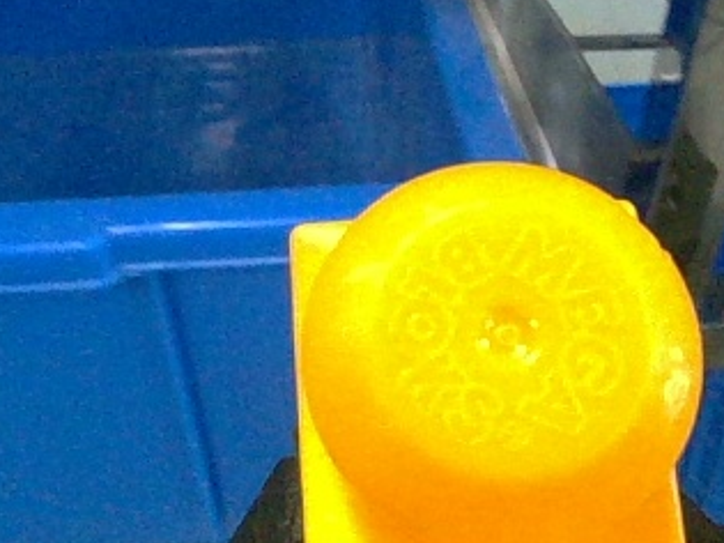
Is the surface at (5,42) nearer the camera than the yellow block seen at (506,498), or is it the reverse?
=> yellow block seen at (506,498)
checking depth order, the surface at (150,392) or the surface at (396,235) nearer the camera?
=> surface at (396,235)
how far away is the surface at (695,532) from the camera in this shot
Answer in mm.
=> 76
